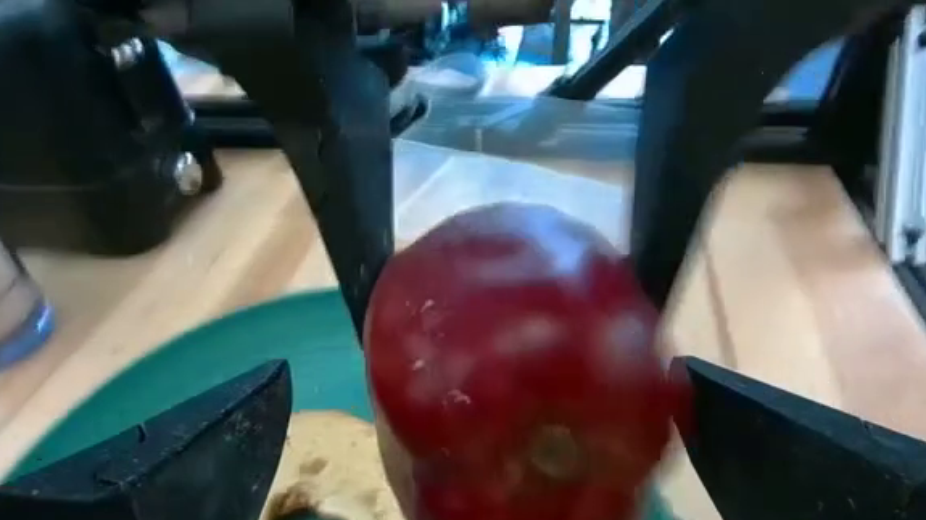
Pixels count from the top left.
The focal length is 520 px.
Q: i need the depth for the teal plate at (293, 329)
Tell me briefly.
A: 26.9 centimetres or so.
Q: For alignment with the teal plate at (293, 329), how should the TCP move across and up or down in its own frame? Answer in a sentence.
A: Shift 8.3 centimetres left and 5.4 centimetres down.
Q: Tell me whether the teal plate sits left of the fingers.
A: Yes.
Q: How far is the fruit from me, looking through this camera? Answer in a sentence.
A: The fruit sits about 8.4 centimetres away.
